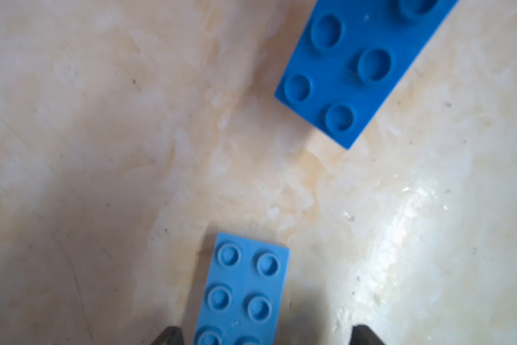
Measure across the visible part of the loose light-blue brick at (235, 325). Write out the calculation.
Physical size ~ 3.1 cm
Edges: (198, 318), (274, 334)
Size in pixels = sqrt((274 - 198)**2 + (334 - 318)**2) = 78 px
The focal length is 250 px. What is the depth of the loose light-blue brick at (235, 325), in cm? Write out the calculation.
Depth = focal length * physical size / size in pixels = 250 * 3.1 / 78 = 9.9 cm
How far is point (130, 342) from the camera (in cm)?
11.9
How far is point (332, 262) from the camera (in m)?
0.12
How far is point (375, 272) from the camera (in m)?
0.12
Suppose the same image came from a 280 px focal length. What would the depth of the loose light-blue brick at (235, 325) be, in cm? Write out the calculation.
Depth = focal length * physical size / size in pixels = 280 * 3.1 / 78 = 11.1 cm
